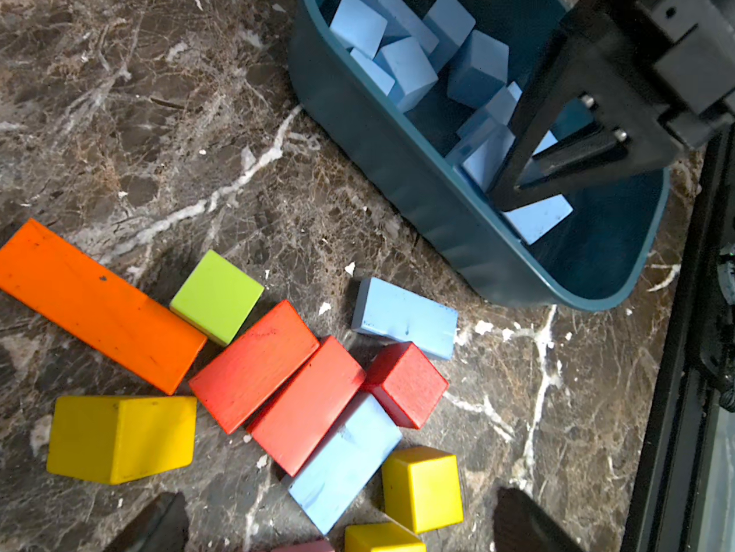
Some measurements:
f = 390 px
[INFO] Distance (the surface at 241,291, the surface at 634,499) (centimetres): 31
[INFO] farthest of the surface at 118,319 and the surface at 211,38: surface at 211,38
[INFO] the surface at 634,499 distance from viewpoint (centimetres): 30
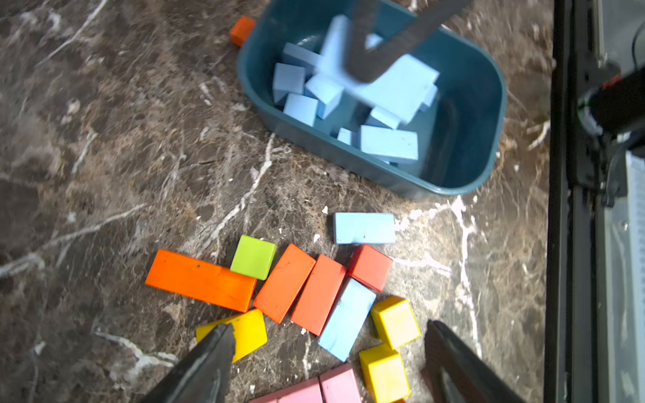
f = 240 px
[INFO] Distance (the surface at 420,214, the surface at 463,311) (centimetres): 10
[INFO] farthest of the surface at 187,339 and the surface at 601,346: surface at 601,346
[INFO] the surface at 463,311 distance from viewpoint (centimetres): 25
